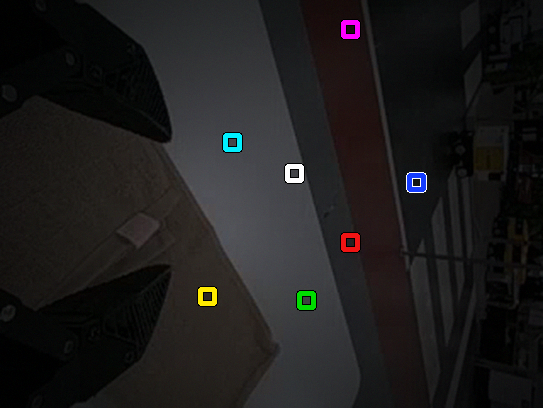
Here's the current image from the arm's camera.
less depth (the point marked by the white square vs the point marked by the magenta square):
the point marked by the white square
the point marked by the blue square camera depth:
148.1 inches
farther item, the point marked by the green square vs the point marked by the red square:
the point marked by the red square
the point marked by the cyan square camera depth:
16.9 inches
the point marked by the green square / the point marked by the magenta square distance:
95.2 inches
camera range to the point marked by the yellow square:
15.6 inches
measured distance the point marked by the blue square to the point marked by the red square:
62.3 inches
